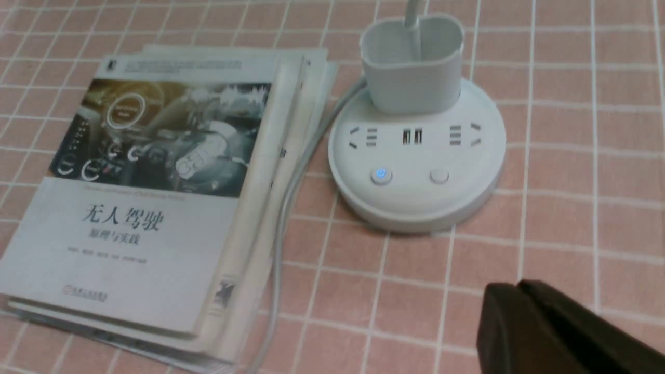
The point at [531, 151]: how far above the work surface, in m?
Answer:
0.000 m
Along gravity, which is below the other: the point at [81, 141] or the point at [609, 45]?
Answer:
the point at [609, 45]
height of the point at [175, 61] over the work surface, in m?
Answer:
0.023 m
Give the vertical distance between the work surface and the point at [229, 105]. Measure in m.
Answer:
0.034 m
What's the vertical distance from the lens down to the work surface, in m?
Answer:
0.343 m
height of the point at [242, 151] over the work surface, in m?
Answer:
0.034 m
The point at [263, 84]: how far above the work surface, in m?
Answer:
0.034 m
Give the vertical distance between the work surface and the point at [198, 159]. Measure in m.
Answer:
0.034 m
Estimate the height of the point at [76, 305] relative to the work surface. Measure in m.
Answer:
0.036 m
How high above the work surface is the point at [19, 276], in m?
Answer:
0.034 m
